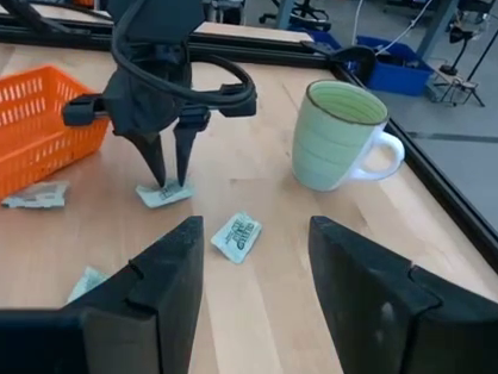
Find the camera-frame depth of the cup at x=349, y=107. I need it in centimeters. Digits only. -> 42.6
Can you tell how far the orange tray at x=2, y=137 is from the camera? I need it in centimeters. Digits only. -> 40.8
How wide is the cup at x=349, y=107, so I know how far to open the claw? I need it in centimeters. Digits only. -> 9.7
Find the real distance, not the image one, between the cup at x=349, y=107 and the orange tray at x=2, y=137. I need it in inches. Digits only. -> 14.8
